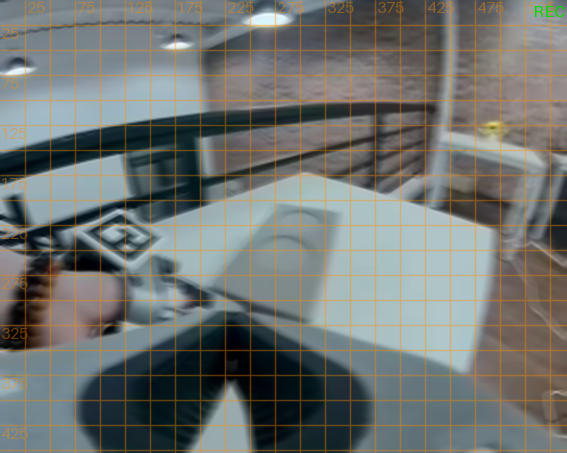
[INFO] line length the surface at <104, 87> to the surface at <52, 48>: 1.29 metres
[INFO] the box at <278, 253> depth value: 0.32 metres
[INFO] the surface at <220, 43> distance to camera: 4.20 metres
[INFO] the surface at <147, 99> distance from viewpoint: 4.05 metres
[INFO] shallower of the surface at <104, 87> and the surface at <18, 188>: the surface at <18, 188>
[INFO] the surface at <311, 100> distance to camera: 3.43 metres
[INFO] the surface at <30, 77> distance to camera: 2.24 metres
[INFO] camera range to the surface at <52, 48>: 2.28 metres
